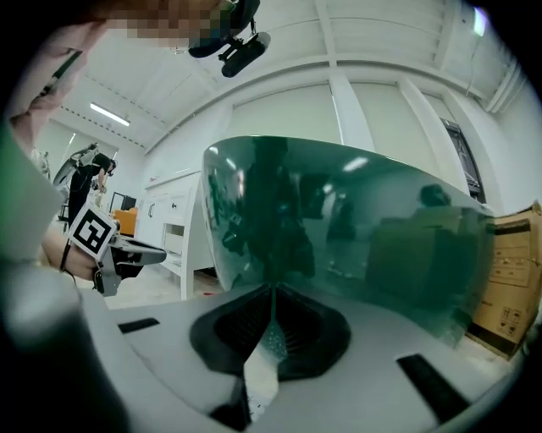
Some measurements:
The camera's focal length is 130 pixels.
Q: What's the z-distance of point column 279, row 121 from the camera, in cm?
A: 134.5 cm
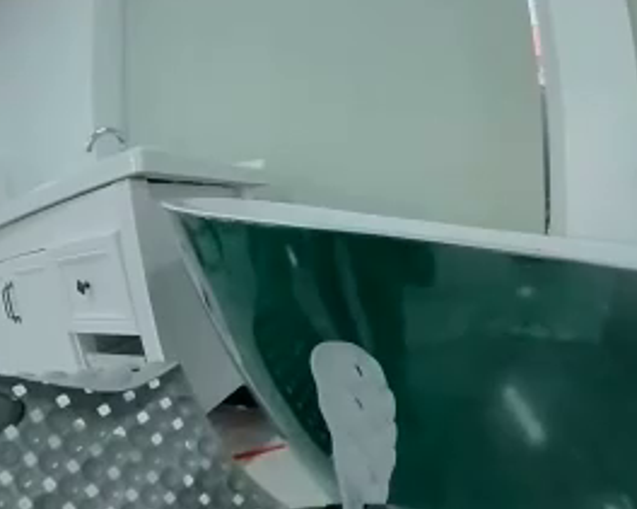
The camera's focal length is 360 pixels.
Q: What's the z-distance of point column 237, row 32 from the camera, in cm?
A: 132.4 cm
